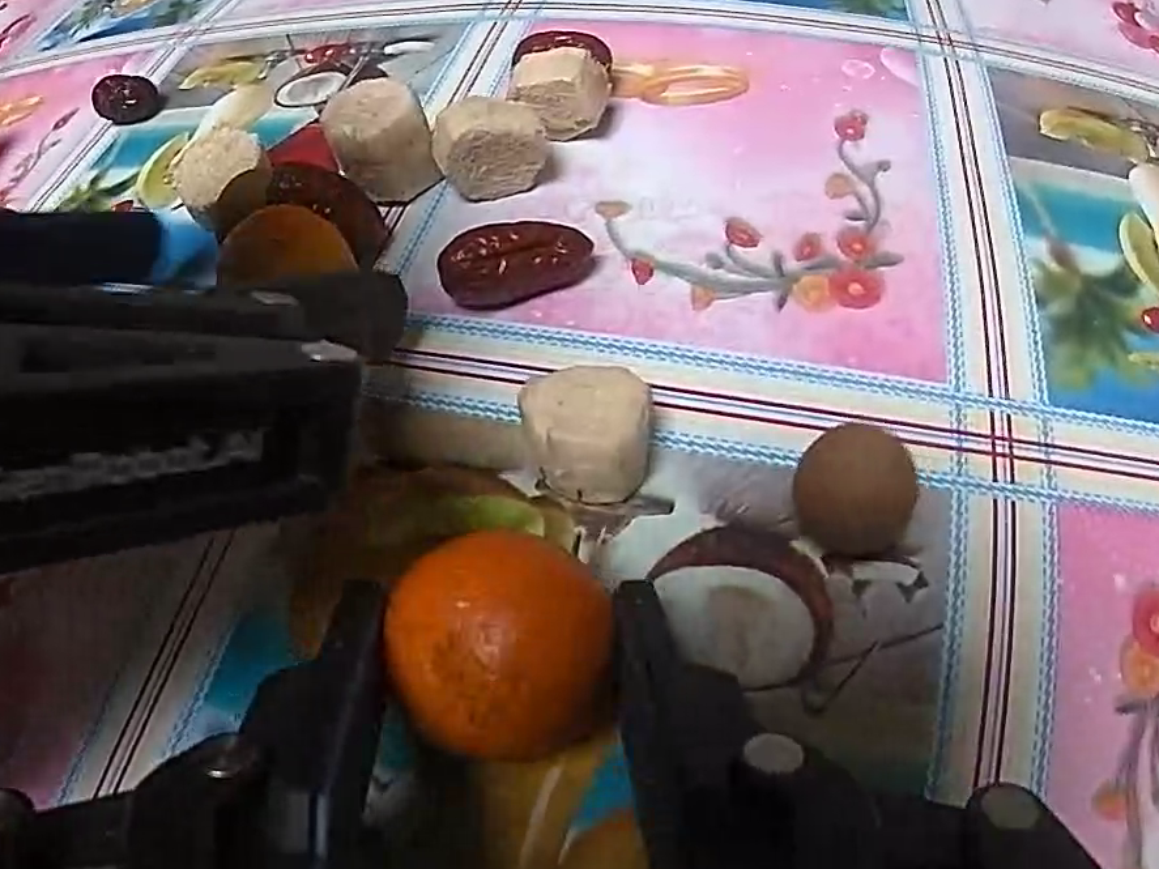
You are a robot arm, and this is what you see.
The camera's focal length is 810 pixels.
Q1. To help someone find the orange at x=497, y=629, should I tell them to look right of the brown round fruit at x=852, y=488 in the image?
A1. No.

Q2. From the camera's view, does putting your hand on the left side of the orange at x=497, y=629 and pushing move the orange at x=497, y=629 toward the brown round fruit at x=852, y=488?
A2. Yes.

